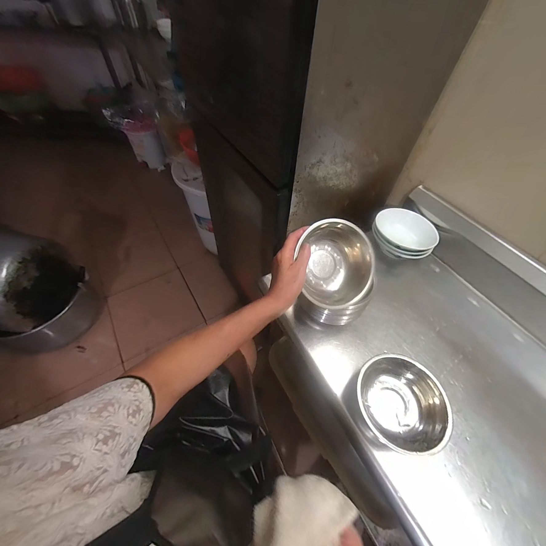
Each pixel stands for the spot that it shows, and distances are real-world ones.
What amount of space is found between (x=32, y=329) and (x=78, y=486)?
109.4 cm

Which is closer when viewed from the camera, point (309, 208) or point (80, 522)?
point (80, 522)

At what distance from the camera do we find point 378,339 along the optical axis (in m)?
0.524

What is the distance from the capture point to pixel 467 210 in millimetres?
598

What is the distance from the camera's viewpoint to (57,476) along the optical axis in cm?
15.6

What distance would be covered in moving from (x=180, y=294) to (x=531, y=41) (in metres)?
1.389

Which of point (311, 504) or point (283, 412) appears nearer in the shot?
point (311, 504)

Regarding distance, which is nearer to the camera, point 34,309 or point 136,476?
point 136,476

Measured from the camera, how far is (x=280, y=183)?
0.481 metres

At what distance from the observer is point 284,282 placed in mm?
354

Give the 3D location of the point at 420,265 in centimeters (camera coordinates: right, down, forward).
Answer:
(40.6, -2.1, 66.6)

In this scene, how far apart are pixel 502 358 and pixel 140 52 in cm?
205.1

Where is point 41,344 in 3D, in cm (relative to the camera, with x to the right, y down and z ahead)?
(-98.2, 30.2, 102.4)

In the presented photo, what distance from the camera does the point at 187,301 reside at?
4.298 feet

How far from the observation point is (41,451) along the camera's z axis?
0.524 feet

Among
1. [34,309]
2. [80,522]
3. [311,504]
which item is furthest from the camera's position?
[34,309]

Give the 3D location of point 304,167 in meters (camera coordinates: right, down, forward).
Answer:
(0.064, -0.215, 0.491)

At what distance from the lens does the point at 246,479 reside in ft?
1.377

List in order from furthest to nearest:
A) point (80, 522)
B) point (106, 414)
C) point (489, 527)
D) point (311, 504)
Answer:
1. point (489, 527)
2. point (311, 504)
3. point (106, 414)
4. point (80, 522)

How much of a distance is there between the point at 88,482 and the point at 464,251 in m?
0.805

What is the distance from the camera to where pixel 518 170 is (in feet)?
1.634

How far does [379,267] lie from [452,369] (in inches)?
10.83

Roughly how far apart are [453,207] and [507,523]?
0.613m
